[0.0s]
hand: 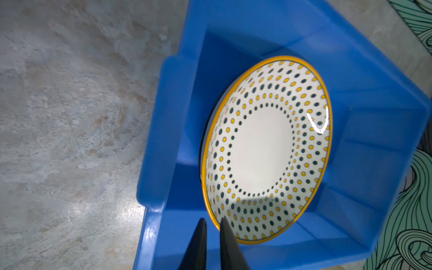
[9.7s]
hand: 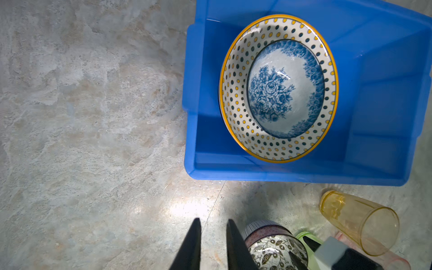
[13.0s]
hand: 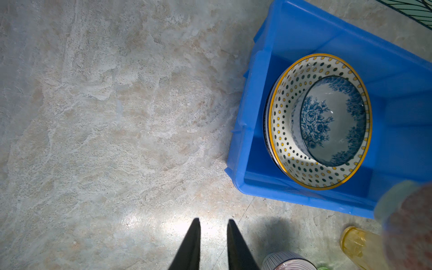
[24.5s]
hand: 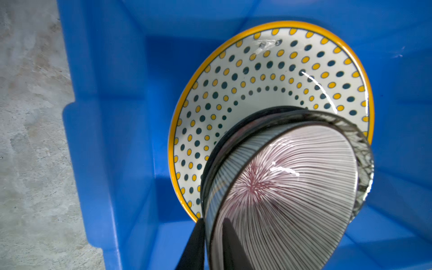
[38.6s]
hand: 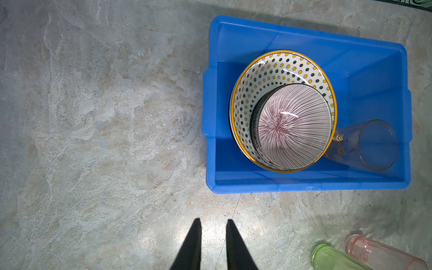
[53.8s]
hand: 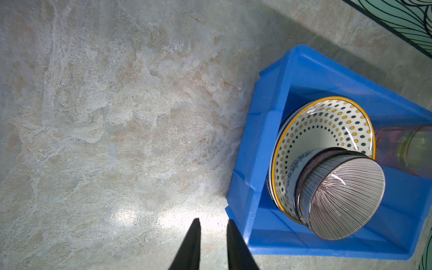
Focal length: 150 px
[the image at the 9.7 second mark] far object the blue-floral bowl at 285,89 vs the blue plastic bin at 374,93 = the blue plastic bin
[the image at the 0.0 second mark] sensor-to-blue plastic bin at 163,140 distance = 0.09 meters
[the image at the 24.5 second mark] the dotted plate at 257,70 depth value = 0.14 meters
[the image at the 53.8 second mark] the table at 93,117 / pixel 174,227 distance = 0.20 meters
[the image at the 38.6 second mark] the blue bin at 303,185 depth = 0.23 meters
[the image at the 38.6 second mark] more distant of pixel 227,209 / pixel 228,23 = pixel 227,209
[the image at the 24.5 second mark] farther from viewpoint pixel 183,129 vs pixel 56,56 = pixel 56,56
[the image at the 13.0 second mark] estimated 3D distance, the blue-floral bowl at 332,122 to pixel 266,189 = 0.17 meters
